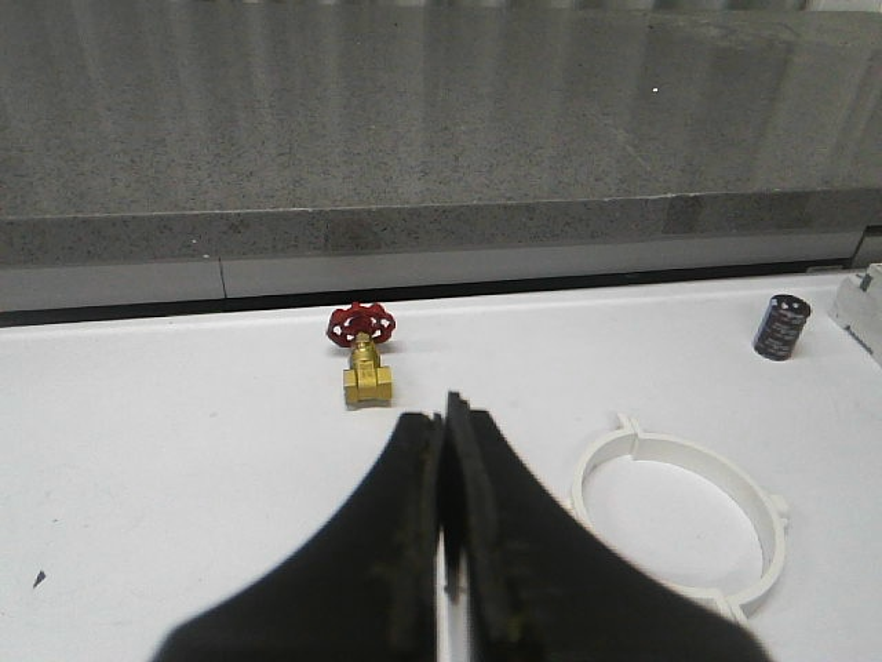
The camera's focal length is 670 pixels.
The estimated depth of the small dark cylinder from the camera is fifty-one centimetres.
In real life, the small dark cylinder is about five centimetres long.
